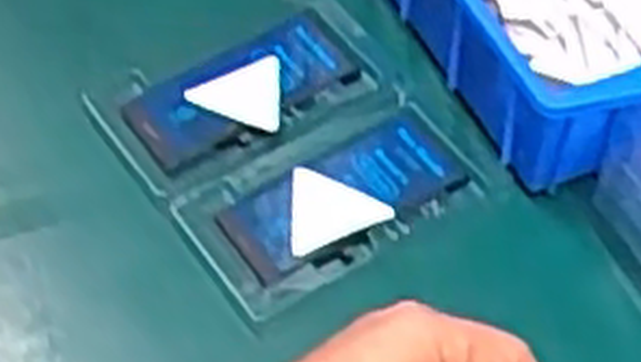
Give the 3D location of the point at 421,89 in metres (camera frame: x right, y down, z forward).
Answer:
(0.044, -0.040, 0.609)

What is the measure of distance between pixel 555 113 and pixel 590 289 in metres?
0.072

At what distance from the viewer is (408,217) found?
580 mm

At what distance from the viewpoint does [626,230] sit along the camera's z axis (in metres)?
0.558

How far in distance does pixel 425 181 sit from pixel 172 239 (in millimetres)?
110

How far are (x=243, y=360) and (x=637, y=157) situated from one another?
177 millimetres

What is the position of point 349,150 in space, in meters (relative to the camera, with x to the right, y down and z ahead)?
(0.012, -0.013, 0.584)

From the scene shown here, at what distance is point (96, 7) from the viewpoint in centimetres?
67.6

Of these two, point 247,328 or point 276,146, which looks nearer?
point 247,328

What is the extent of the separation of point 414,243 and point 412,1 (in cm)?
11.8

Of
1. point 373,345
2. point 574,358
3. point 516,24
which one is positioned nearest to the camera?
point 373,345

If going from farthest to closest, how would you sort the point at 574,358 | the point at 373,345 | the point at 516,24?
the point at 516,24
the point at 574,358
the point at 373,345

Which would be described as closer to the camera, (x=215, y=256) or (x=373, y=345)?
(x=373, y=345)

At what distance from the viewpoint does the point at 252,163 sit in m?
0.591

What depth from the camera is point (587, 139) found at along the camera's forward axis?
556 mm

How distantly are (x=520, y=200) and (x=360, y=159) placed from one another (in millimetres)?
70

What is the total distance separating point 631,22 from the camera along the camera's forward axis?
56.3cm

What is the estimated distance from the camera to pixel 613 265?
1.823ft

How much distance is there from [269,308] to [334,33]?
0.157 m

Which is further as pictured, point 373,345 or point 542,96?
point 542,96

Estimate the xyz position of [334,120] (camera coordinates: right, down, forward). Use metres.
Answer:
(0.006, -0.026, 0.603)

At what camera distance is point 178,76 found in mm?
632

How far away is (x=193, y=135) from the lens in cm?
61.2
